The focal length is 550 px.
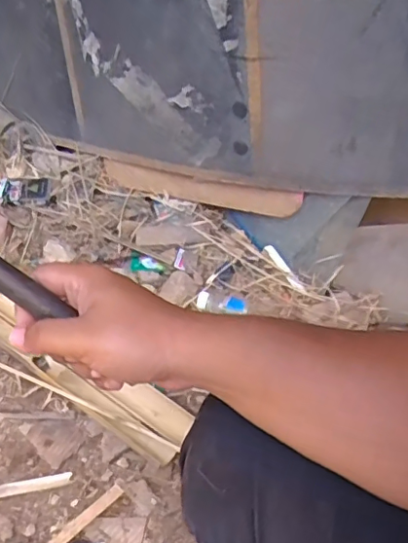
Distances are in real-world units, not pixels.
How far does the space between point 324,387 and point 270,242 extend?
2.424 ft

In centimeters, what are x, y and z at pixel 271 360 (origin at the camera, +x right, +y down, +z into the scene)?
(4.1, 5.5, 33.6)

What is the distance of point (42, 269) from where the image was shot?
37.8 cm

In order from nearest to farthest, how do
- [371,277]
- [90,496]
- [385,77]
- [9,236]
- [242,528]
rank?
[242,528]
[90,496]
[385,77]
[371,277]
[9,236]

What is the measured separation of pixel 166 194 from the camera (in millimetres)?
1126

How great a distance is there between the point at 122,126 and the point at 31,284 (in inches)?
31.77

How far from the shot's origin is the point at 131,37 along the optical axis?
3.188 feet

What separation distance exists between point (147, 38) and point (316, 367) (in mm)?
766

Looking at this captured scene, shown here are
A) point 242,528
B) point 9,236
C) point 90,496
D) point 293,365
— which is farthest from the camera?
point 9,236

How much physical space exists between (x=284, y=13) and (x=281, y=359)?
0.666 meters

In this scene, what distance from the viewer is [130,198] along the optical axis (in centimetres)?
113.3

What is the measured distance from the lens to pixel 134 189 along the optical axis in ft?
3.866

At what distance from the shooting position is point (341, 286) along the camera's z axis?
1.020 metres

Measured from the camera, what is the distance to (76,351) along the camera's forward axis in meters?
0.342

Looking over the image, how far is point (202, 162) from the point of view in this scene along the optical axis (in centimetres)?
102.1

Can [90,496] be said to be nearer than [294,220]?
Yes

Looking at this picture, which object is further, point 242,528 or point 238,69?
point 238,69

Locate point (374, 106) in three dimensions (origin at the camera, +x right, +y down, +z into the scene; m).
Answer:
(0.248, -0.236, 0.859)

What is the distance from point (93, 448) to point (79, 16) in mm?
767

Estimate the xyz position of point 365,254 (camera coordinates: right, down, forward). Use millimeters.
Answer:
(274, -25, 964)

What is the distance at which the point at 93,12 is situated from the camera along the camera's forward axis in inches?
40.38

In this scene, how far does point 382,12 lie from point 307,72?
0.126 meters

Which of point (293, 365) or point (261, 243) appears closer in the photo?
point (293, 365)
